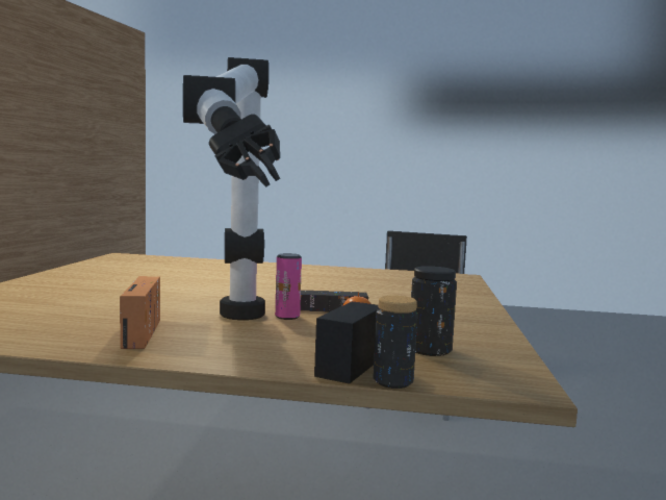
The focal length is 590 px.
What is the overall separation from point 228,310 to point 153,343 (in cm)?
21.2

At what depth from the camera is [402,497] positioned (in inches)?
84.42

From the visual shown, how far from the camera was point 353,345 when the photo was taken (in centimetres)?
87.1

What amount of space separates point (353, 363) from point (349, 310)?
3.68 inches

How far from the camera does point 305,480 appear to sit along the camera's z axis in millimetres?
2224

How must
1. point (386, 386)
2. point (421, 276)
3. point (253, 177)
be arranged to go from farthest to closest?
point (253, 177) → point (421, 276) → point (386, 386)

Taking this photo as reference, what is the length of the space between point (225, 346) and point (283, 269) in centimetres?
24.2

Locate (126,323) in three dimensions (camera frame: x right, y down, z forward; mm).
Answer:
(-348, 124, 985)

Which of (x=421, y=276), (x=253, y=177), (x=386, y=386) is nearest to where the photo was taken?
(x=386, y=386)

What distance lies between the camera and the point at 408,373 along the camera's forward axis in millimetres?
862

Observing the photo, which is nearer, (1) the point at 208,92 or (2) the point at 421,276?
(1) the point at 208,92

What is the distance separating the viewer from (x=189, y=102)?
89.4cm

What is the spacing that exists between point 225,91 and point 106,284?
806 millimetres

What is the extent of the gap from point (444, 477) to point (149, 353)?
167.7 cm

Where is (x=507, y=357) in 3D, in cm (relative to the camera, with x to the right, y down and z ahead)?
(30.3, 18.8, 103.9)

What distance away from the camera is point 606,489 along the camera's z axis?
2.279 meters

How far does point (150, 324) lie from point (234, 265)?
9.19 inches

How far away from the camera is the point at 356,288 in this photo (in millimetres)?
1606

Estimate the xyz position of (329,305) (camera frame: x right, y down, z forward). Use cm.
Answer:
(-0.8, 12.4, 131.6)

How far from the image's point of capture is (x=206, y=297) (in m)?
1.412

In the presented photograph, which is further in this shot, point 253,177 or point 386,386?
point 253,177

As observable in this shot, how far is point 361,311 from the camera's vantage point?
0.935m
